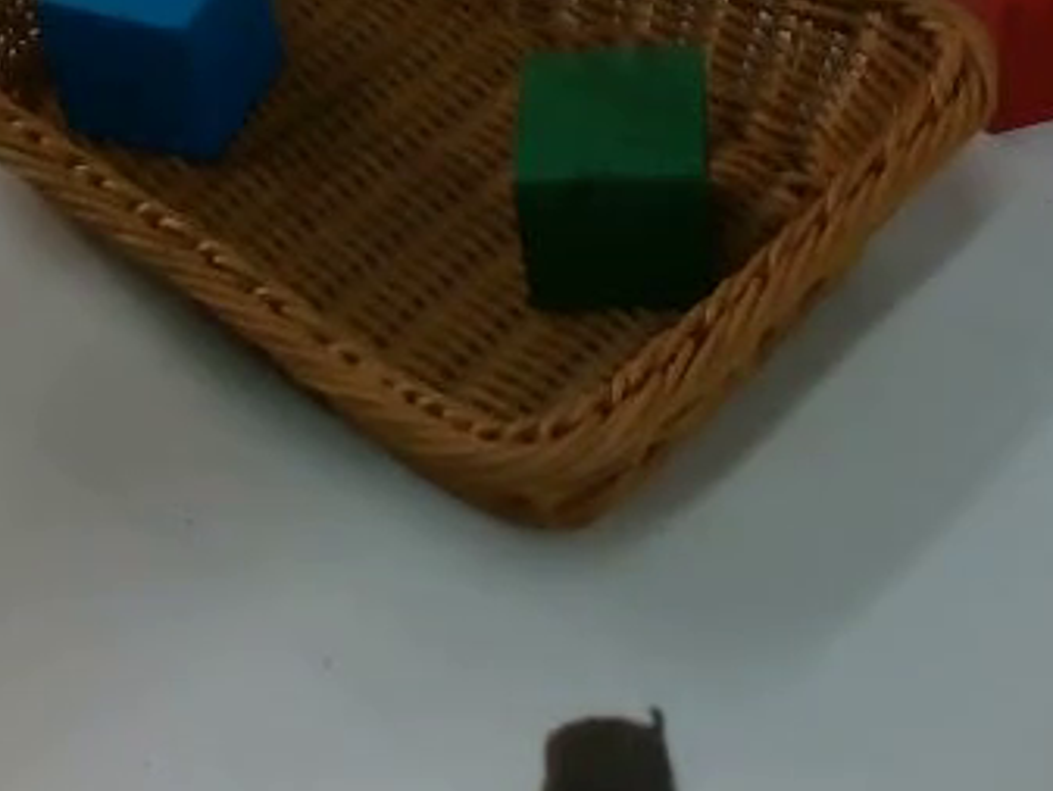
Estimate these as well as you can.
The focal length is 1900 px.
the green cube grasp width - 0.05 m
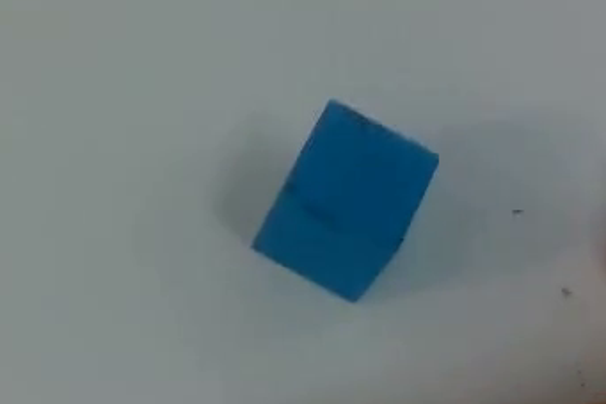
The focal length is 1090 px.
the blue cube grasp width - 0.05 m
